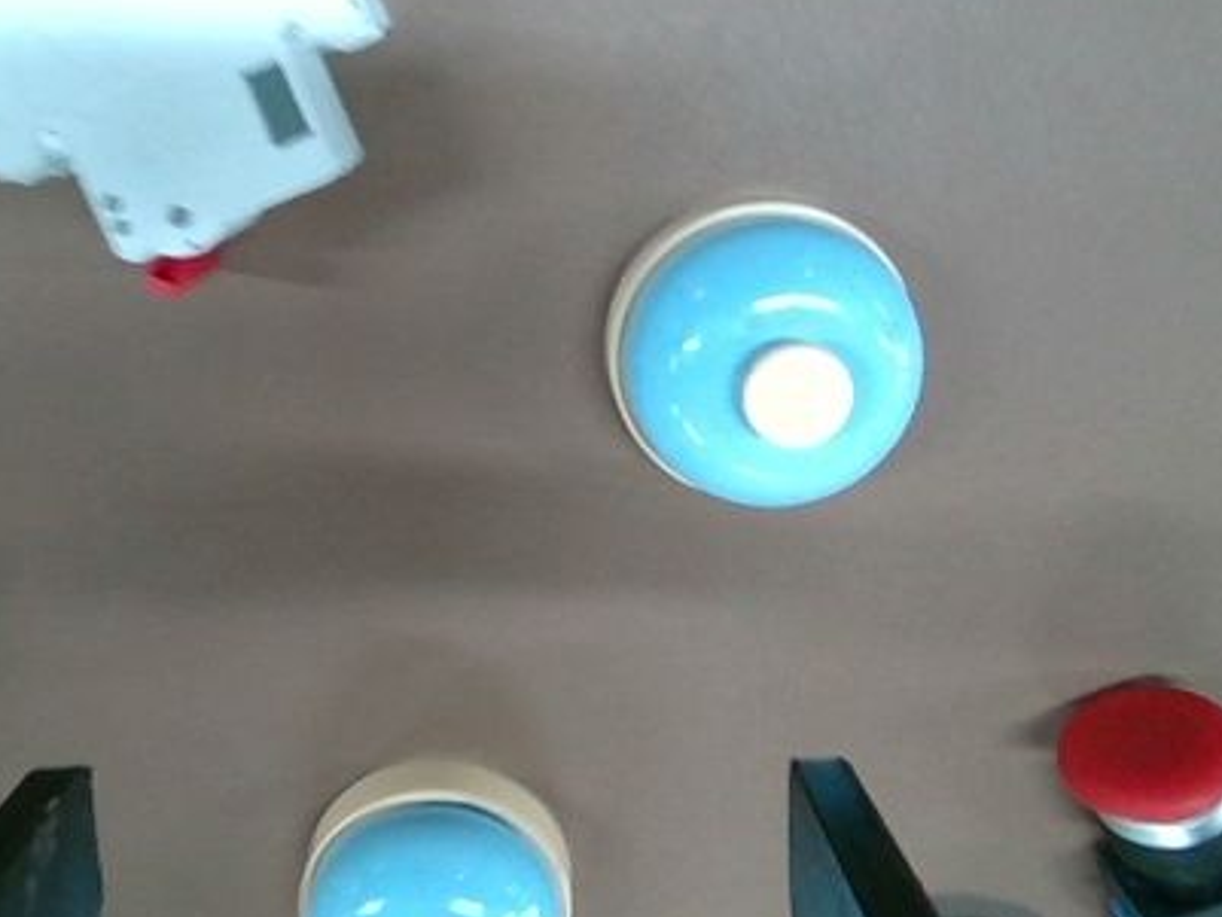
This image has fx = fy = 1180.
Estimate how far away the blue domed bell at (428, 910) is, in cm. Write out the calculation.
True span ≈ 6.1 cm
Opposite edges: (300, 910), (571, 910)
Span in the image = 571 − 300 = 271 px
Depth = focal length × true span / span in the image = 1180 × 6.1 / 271 = 26.6 cm
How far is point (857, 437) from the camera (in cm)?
21.9
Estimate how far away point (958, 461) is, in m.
0.26
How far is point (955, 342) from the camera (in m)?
0.25
